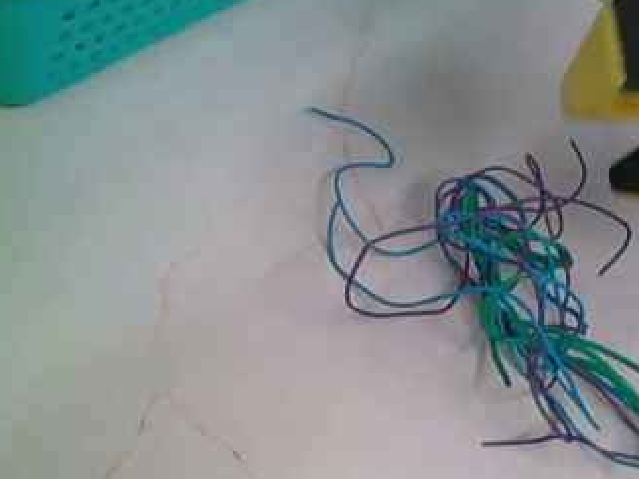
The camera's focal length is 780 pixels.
(1) What's the distance from my viewpoint to point <561, 369>? Answer in cm. No need to be exact.
Solution: 34 cm or so.
(2) which one closer to camera, point <196, 66> or point <70, 245>?
Solution: That's point <70, 245>.
(3) Is it the case that point <515, 468> lies farther from the camera than point <192, 93>?
Solution: no
(4) Does point <93, 68> sit beyond the 20 cm mark from the camera?
Solution: yes
